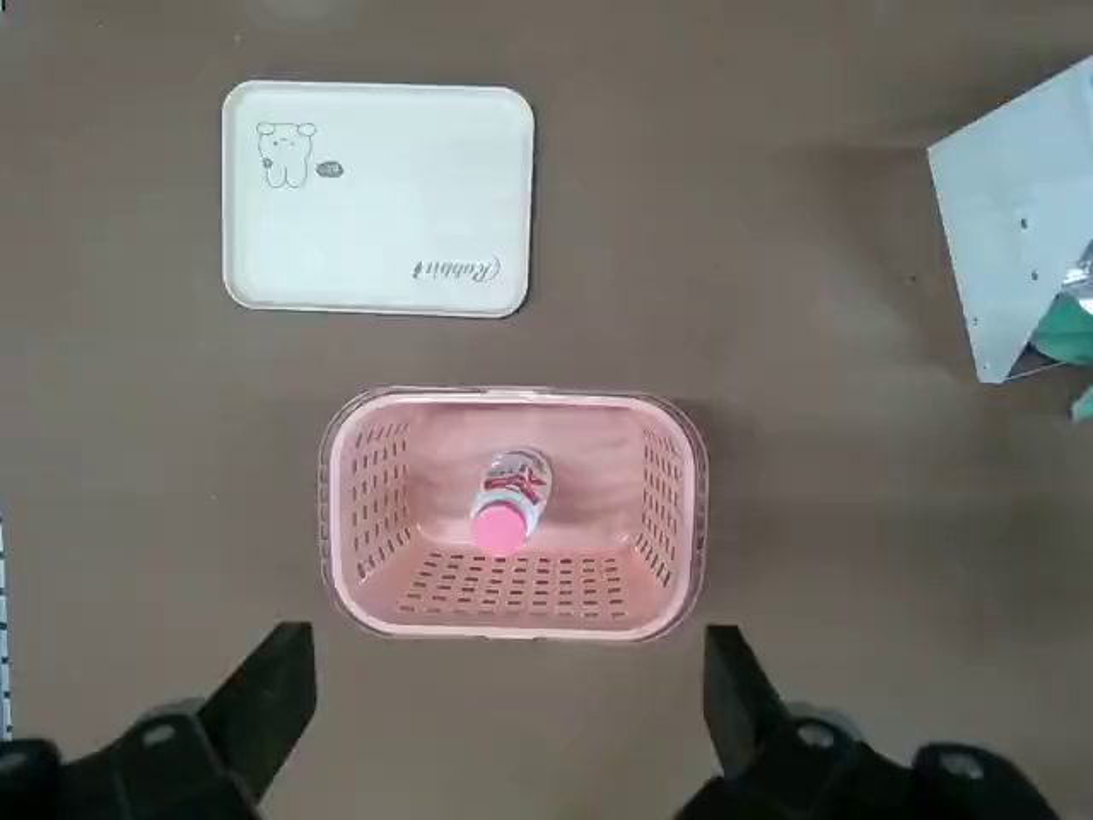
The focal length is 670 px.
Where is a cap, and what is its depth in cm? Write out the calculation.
Location: (499, 530)
Endpoints: (479, 510), (517, 548)
Span in the image = sqrt((517 - 479)^2 + (548 - 510)^2) = 54 px
Real span: about 3.8 cm
Depth = focal length * real span / span in the image = 670 * 3.8 / 54 = 47.1 cm
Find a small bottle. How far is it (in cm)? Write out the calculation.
Location: (514, 491)
Endpoints: (478, 487), (540, 514)
Span in the image = sqrt((540 - 478)^2 + (514 - 487)^2) = 68 px
Real span: about 5.2 cm
Depth = focal length * real span / span in the image = 670 * 5.2 / 68 = 51.2 cm
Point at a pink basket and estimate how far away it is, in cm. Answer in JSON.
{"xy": [608, 568], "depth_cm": 64.2}
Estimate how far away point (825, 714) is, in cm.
69.6
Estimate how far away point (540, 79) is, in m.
0.645
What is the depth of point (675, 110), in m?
0.645
